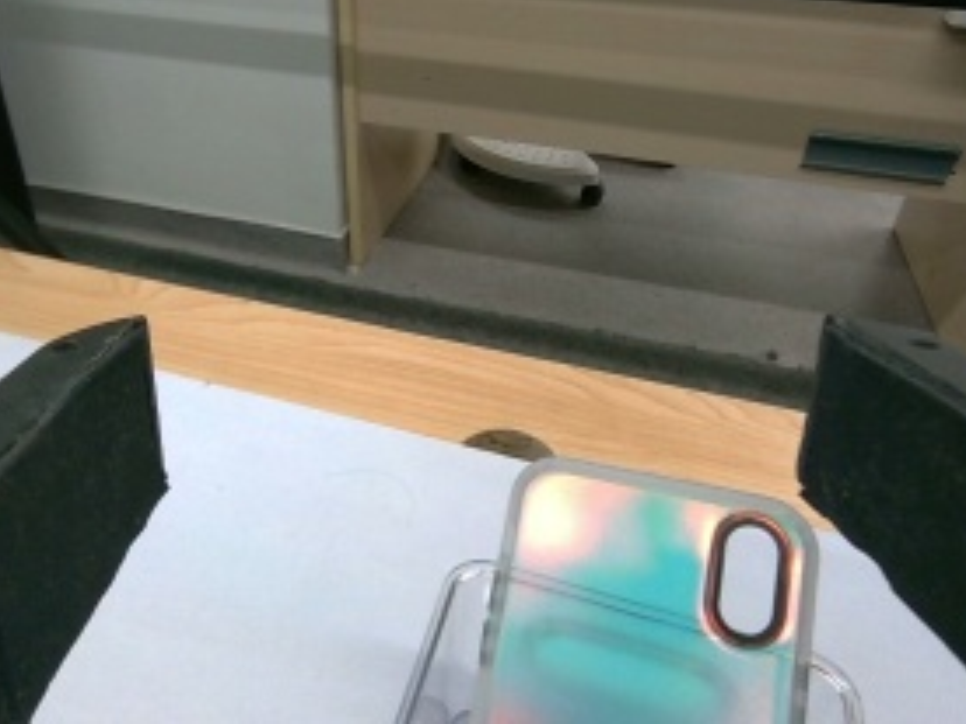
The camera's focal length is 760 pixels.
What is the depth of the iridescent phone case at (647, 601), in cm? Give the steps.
Actual size ≈ 7.8 cm
Edges: (491, 588), (815, 617)
Size in the image = √((815 − 491)² + (617 − 588)²) = 325 px
Distance from the camera = focal length × actual size / size in the image = 760 × 7.8 / 325 = 18.2 cm
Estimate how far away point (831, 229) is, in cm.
180.5
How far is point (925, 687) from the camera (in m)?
0.251
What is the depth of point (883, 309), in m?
1.542
